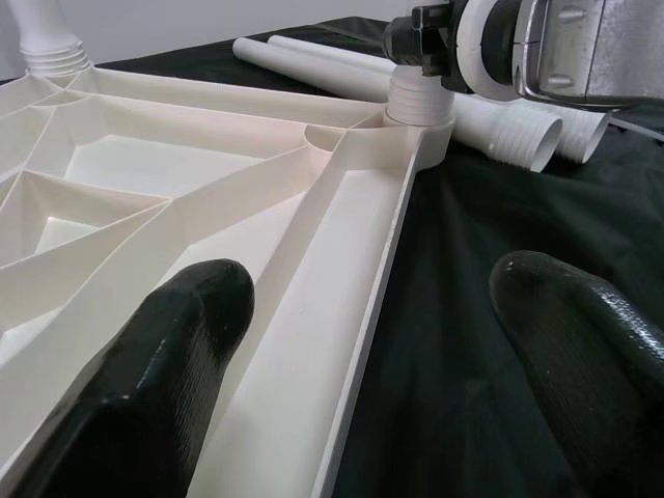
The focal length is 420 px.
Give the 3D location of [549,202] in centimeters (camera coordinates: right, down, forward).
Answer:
(15.1, -3.3, 29.7)

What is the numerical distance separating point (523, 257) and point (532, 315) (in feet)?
0.046

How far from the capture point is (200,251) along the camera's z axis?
0.237m

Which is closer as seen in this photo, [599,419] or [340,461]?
[599,419]

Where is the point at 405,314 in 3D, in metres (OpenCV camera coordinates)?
(0.036, 0.034, 0.217)

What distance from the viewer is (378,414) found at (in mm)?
176

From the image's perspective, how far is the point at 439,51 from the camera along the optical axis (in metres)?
0.243

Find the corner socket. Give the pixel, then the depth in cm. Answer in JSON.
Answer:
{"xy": [415, 123], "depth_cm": 29.2}

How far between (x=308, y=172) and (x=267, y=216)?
4.4 cm

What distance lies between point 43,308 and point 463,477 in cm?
19.5

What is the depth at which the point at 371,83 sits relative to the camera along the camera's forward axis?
38.5 cm

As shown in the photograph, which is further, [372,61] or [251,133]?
[372,61]

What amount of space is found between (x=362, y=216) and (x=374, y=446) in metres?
0.132

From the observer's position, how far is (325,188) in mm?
261

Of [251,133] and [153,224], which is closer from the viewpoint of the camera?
[153,224]

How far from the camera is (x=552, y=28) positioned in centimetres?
17.2

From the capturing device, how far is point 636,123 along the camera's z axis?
1.355 ft

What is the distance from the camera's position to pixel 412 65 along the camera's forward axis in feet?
0.890
